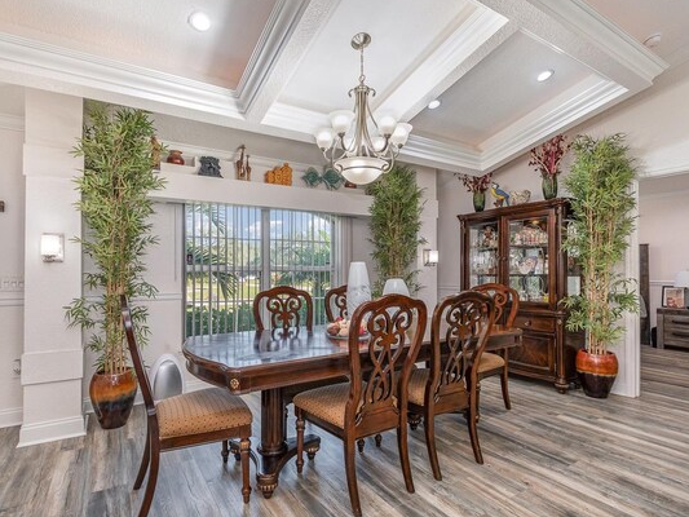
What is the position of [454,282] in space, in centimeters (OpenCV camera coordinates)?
(158, 35, 579)

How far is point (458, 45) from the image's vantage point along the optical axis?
2.96 m

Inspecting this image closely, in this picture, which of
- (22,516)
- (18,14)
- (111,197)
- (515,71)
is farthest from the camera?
(515,71)

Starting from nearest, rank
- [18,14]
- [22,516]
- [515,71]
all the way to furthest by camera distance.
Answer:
1. [22,516]
2. [18,14]
3. [515,71]

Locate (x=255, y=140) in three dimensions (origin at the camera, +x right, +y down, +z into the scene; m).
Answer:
(-0.94, -1.24, 4.10)

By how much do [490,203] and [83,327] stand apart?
4.79m

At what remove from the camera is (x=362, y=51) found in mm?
3014

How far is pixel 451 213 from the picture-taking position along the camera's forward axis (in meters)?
5.81

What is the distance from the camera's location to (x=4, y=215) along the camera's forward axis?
315 cm

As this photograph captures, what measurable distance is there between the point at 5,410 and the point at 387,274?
12.7ft

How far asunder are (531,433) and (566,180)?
250 centimetres

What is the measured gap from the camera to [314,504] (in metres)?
2.10

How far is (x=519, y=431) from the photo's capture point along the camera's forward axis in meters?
3.11

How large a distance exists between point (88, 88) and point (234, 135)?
145cm

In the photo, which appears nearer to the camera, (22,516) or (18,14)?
(22,516)

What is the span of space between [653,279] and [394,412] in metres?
6.75

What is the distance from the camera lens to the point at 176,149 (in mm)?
3900

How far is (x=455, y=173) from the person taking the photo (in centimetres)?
552

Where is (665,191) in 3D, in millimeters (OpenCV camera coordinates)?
(5122, -1067, 6528)

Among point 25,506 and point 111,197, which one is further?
point 111,197

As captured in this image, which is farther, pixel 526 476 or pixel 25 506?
pixel 526 476

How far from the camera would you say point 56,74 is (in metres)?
2.56

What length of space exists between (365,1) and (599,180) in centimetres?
283
